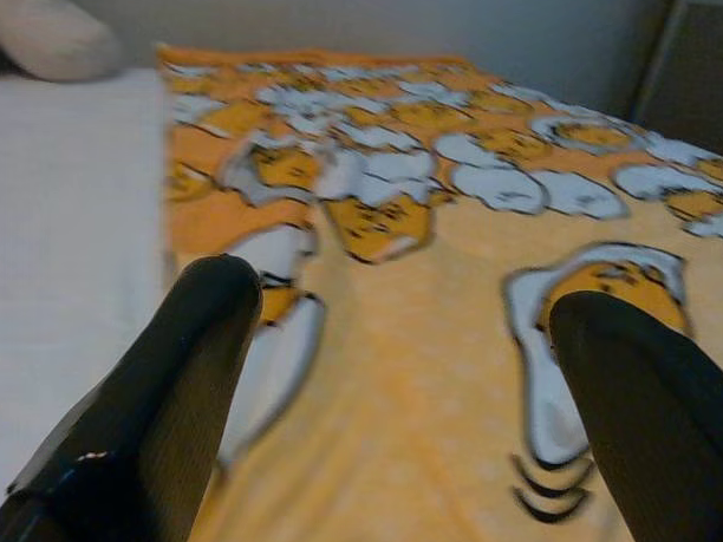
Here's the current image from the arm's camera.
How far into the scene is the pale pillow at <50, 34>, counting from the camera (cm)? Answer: 85.0 cm
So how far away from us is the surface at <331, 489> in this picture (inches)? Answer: 8.8 in
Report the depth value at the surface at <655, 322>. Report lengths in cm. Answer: 8.1 cm
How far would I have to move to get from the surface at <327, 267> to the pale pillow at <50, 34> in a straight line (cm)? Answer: 82.3 cm
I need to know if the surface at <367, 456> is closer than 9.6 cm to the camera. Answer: no
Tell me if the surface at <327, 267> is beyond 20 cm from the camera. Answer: yes
